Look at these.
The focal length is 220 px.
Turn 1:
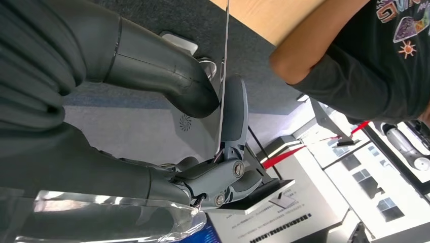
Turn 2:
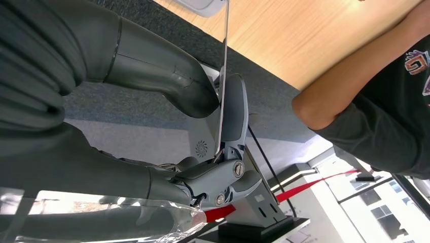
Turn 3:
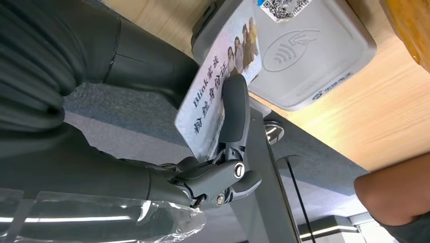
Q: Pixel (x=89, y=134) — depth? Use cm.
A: 123.0
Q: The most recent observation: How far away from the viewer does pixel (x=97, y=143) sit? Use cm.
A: 131.0
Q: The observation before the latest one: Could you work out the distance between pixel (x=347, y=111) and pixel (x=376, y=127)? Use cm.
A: 8.0
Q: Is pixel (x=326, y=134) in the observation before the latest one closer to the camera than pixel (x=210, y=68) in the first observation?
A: yes
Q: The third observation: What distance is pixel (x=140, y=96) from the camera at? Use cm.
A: 108.3
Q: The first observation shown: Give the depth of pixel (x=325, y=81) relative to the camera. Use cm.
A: 49.9
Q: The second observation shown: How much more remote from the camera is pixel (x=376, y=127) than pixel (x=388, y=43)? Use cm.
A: 6.7
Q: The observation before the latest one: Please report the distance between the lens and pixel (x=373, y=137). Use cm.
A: 49.5
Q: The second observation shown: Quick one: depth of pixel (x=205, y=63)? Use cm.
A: 128.9
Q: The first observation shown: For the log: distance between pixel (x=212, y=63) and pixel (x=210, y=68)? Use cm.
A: 3.9
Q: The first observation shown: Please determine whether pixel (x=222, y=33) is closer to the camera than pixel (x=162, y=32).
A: no
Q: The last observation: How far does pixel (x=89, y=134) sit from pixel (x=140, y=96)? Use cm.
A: 42.0
